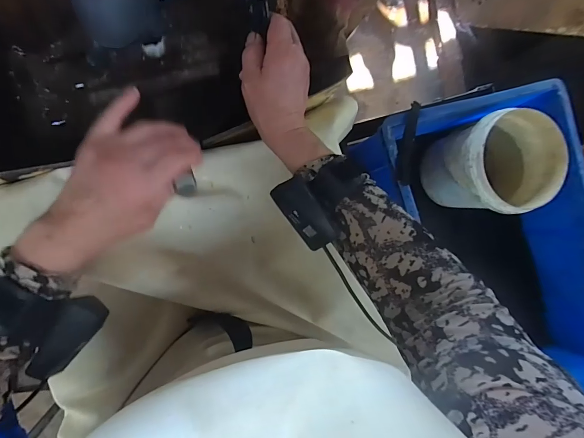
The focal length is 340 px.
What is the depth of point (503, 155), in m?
0.515
